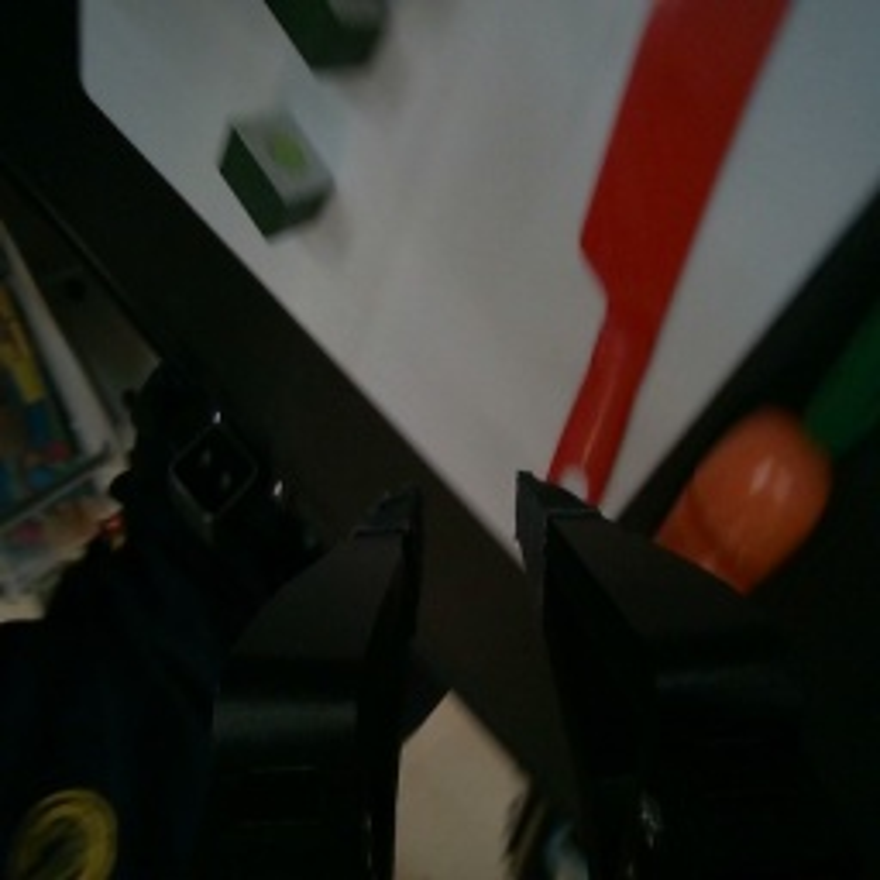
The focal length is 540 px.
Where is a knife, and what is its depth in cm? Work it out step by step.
Position in the image: (654, 207)
Edge pixels: (586, 213), (689, 251)
Size in pixels = sqrt((689 - 586)^2 + (251 - 213)^2) = 110 px
Real size ≈ 3.9 cm
Depth = focal length * real size / size in pixels = 540 * 3.9 / 110 = 19.1 cm
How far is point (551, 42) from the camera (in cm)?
19.4
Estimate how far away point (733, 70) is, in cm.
17.0
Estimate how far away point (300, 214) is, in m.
0.255
